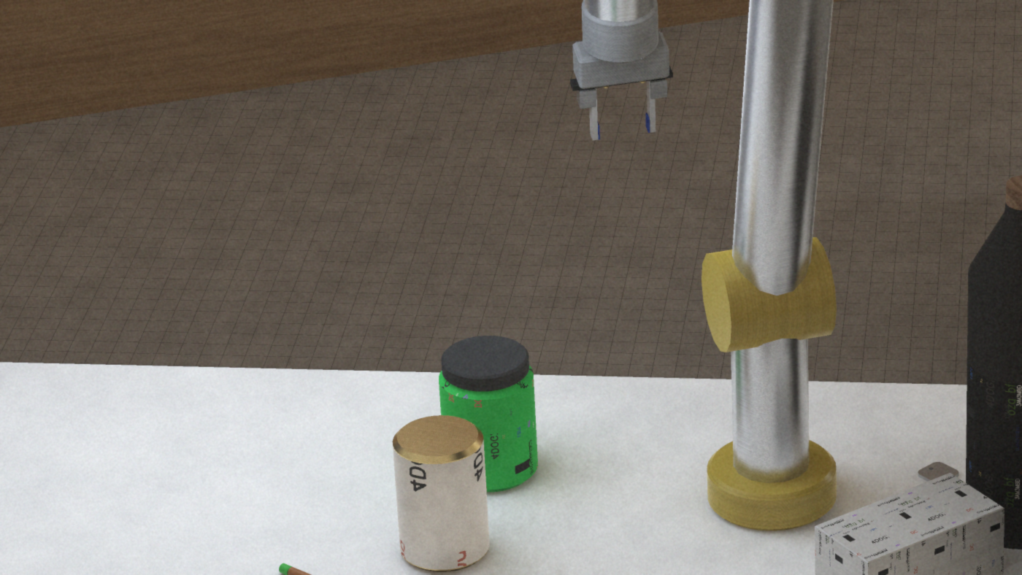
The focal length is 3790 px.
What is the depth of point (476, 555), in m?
3.097
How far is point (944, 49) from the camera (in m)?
5.395
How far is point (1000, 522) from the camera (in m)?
3.017
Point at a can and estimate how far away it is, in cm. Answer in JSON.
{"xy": [441, 493], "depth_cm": 305.7}
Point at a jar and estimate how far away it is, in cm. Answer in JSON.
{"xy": [494, 403], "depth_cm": 315.8}
